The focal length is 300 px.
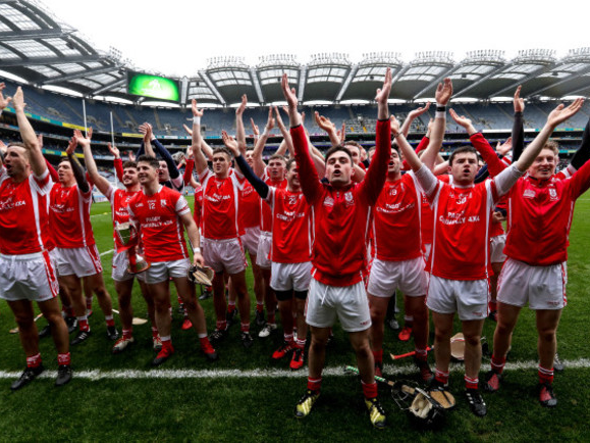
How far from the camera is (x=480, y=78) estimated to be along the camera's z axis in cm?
3950

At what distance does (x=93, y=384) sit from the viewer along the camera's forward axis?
3404 mm

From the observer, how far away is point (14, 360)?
3926 mm

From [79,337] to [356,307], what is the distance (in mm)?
4129

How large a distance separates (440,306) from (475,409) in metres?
0.98

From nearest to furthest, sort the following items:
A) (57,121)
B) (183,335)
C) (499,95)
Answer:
(183,335), (57,121), (499,95)

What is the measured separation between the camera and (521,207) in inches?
118

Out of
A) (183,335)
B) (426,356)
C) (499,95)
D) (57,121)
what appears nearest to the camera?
(426,356)

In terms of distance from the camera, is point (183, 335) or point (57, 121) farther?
point (57, 121)

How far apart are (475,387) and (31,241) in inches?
195

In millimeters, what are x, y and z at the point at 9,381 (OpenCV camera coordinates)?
(-3367, 1882, 3520)

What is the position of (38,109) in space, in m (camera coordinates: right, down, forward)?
(-30.76, -13.35, 35.80)

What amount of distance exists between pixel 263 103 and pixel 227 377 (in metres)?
48.5

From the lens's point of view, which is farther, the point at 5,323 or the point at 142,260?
the point at 5,323

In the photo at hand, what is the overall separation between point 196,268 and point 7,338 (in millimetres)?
3613

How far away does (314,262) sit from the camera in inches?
111

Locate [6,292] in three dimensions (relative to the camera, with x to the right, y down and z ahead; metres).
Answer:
(-3.21, 0.79, 3.32)

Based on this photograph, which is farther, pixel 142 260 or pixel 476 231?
pixel 142 260

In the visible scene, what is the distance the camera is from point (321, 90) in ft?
141

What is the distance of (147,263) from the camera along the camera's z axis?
366 centimetres

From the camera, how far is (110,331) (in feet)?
14.5

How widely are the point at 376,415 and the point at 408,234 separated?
1776 mm

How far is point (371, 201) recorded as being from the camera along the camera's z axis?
8.69ft
